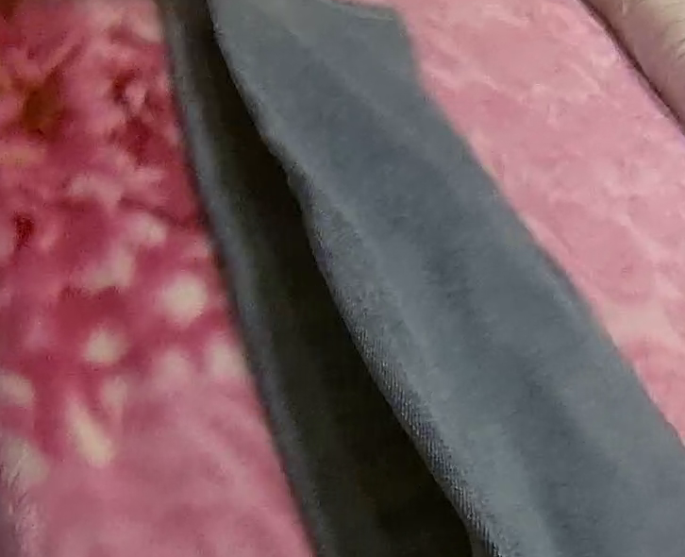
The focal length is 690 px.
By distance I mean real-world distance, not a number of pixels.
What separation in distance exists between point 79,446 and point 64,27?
6.63 inches

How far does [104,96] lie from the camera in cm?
22.1

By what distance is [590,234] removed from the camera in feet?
1.212

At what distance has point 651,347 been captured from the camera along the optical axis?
0.315m

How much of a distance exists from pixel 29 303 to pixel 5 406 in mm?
28

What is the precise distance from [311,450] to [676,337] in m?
0.256

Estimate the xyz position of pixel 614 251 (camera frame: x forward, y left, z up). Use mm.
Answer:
(376, -150, 18)

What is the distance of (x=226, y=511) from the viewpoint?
144 mm

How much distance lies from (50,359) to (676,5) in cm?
98.2

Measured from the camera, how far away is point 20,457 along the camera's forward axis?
13.2cm

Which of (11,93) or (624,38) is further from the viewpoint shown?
(624,38)

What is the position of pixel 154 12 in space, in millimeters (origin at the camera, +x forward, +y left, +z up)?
(272, 80, 110)

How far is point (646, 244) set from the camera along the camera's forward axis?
423 mm

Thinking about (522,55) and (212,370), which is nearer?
(212,370)

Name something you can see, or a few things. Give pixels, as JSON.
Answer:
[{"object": "pink flowered blanket", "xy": [669, 249]}, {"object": "blue-grey towel", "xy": [424, 287]}]

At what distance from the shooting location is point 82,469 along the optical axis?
0.445ft

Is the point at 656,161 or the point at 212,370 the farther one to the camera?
the point at 656,161

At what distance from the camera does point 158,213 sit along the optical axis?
197mm
